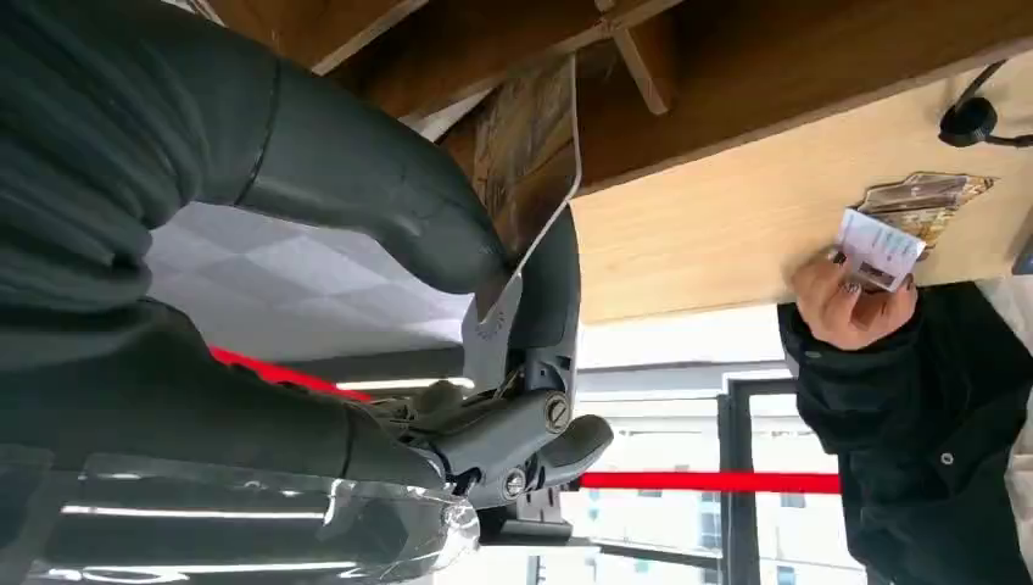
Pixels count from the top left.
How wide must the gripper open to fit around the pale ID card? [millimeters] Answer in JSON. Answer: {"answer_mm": 59}
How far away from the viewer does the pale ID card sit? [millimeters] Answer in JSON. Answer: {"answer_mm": 408}
